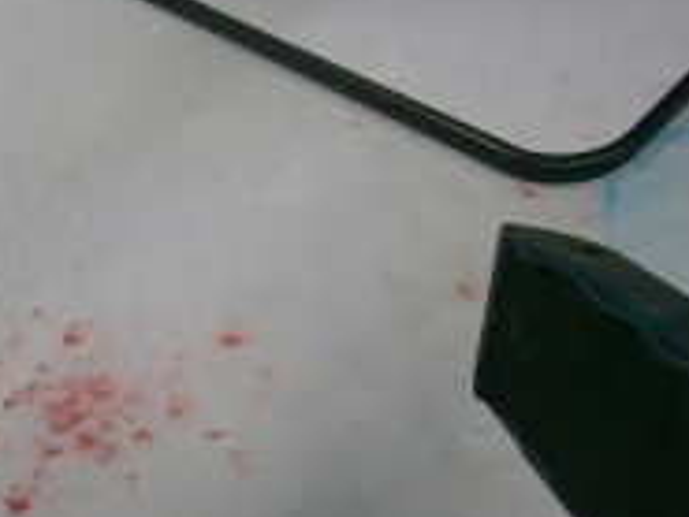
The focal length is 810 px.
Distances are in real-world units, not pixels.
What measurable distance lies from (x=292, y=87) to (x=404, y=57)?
0.027m

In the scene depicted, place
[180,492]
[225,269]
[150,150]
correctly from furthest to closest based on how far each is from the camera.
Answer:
1. [150,150]
2. [225,269]
3. [180,492]

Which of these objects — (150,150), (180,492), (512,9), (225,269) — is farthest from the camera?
(512,9)

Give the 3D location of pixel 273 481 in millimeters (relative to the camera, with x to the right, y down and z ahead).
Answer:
(-12, 38, 136)

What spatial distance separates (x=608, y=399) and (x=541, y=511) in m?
0.049

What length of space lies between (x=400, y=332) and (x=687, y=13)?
0.356ft

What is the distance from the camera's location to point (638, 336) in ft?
0.289

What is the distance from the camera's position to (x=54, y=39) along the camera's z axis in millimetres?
223

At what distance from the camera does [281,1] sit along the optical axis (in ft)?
0.728

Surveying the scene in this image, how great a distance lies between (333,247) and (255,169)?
1.17 inches

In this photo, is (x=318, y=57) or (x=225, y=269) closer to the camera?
(x=225, y=269)

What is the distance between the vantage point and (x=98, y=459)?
138 mm

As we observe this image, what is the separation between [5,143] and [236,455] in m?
0.108

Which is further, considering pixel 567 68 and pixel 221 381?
pixel 567 68

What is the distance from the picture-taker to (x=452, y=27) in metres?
0.210

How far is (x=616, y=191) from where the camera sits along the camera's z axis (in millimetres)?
178

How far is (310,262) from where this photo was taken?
0.168m

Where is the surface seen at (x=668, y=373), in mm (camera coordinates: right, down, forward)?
(30, 11, 84)

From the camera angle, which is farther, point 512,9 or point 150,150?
point 512,9

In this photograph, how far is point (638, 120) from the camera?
0.186 meters

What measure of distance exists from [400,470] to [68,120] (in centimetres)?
12.2

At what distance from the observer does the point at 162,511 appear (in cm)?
13.2

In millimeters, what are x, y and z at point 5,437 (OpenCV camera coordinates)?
(-63, 33, 141)
